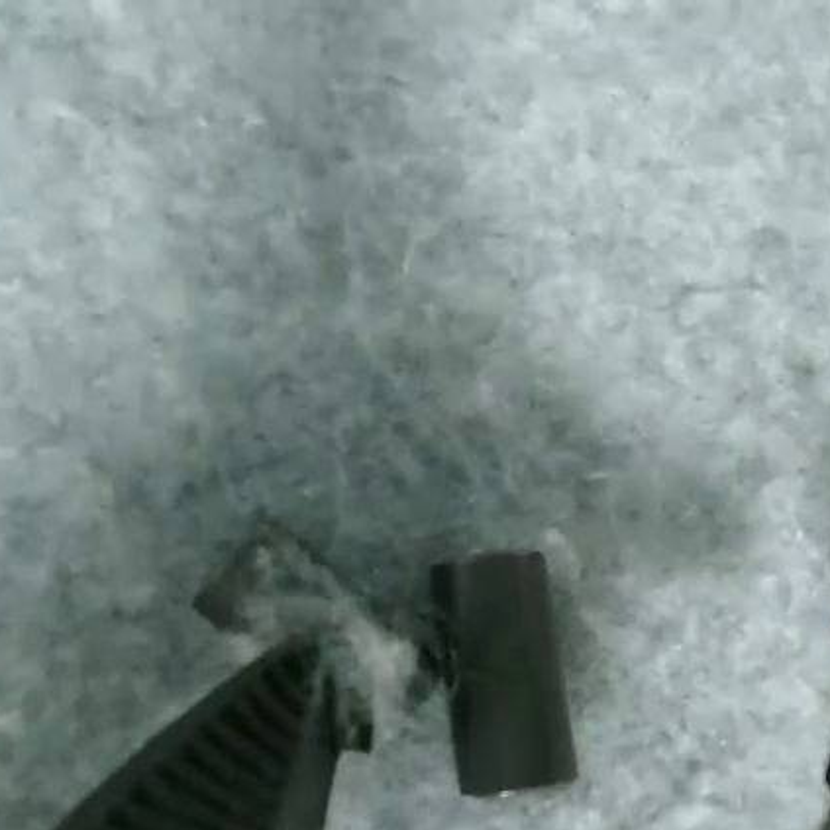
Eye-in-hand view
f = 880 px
range to the sleeve at (503, 672) (cm): 12.4
the sleeve at (503, 672) width across (cm): 1.7
physical length of the sleeve at (503, 672) (cm): 3.2
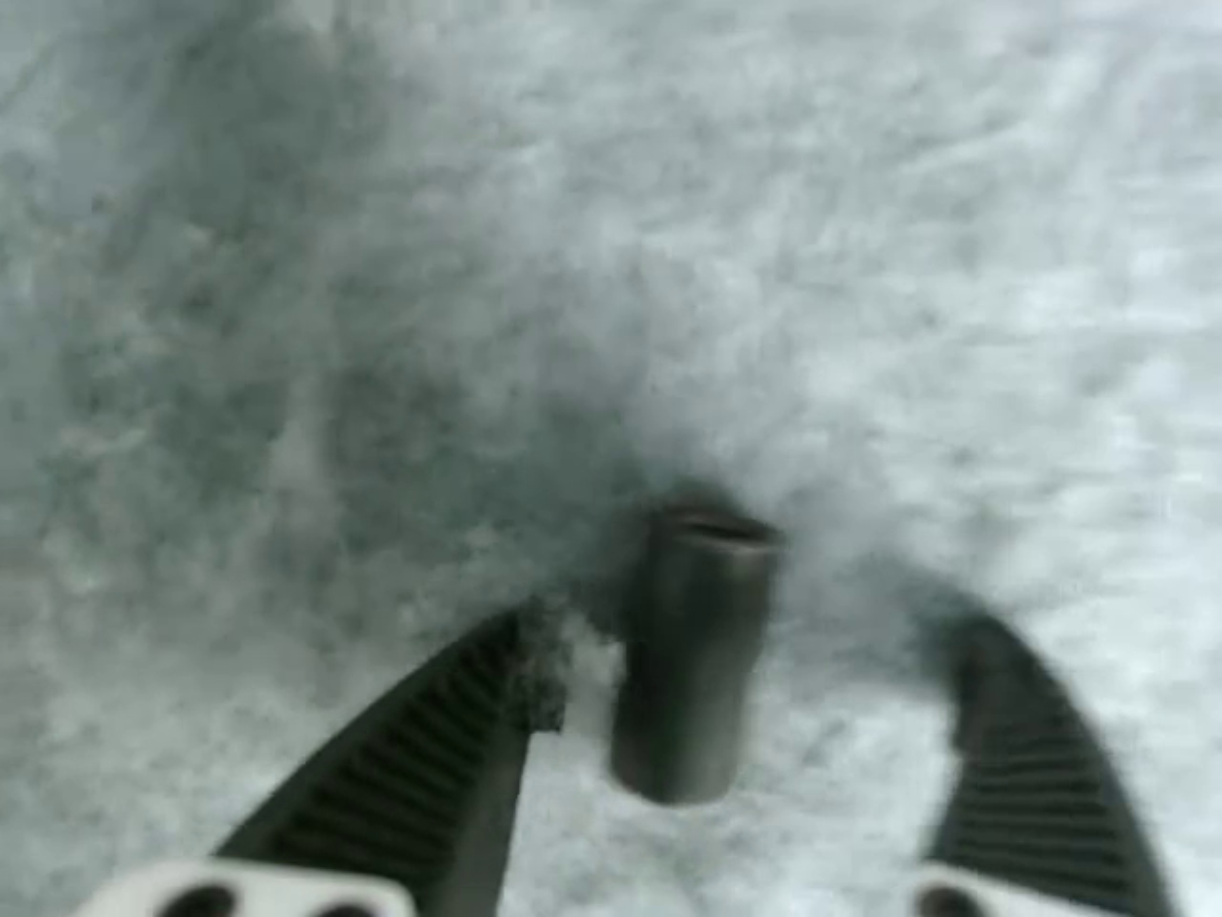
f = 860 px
range to the dark sleeve at (692, 652) (cm): 10.1
the dark sleeve at (692, 652) width across (cm): 1.6
physical length of the dark sleeve at (692, 652) (cm): 3.7
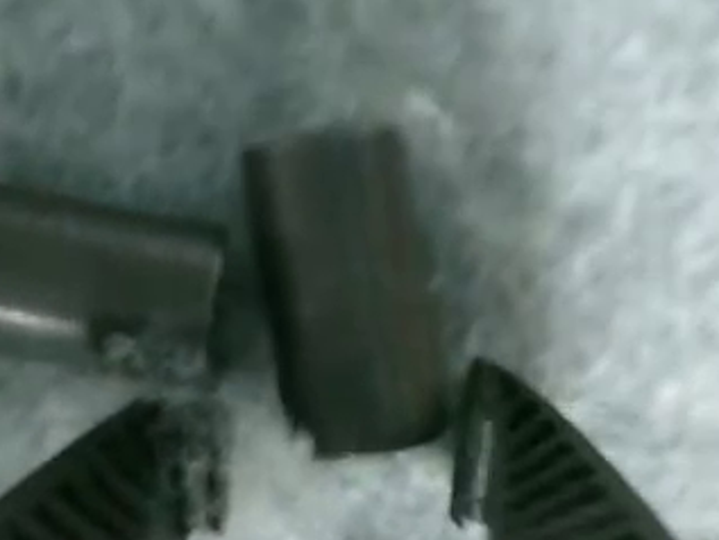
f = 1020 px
range to the dark sleeve at (341, 287) (cm): 10.5
